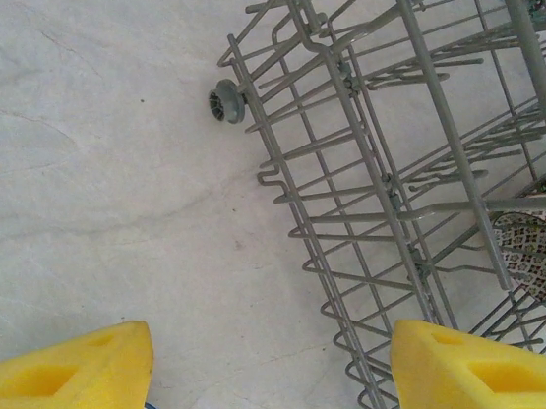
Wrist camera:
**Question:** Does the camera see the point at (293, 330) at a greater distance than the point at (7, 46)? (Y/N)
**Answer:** Y

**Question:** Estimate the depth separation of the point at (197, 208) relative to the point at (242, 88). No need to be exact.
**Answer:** 5 cm

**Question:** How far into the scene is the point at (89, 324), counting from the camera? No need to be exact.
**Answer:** 27 cm

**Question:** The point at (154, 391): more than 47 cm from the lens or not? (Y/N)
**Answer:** N

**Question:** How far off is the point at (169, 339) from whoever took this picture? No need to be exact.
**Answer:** 30 cm

